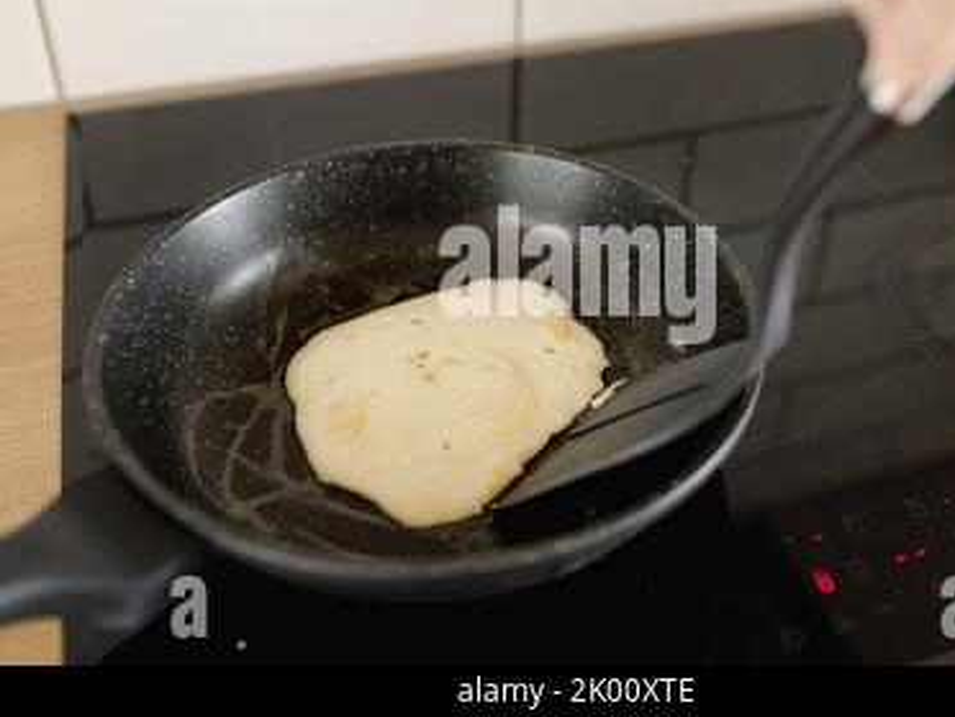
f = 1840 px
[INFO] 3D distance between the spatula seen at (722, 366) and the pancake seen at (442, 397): 10 centimeters
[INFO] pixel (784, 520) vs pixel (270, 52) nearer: Pixel (784, 520)
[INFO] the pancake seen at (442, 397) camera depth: 66 centimeters
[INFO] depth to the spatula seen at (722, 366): 63 centimeters
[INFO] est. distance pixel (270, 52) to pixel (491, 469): 29 centimeters
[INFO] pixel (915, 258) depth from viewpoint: 75 centimeters
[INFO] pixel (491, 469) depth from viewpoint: 63 centimeters
